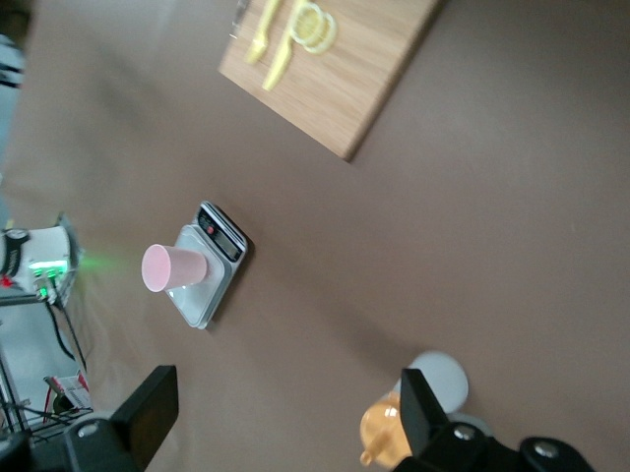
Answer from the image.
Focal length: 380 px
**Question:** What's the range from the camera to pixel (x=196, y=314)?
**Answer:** about 67.9 centimeters

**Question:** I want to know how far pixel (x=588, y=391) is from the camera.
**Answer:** about 37.4 centimeters

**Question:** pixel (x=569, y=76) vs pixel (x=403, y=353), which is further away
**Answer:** pixel (x=403, y=353)

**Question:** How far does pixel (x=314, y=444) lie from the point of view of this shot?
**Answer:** about 56.5 centimeters

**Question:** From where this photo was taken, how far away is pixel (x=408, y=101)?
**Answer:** about 49.4 centimeters

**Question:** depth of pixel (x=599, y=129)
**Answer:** about 37.5 centimeters

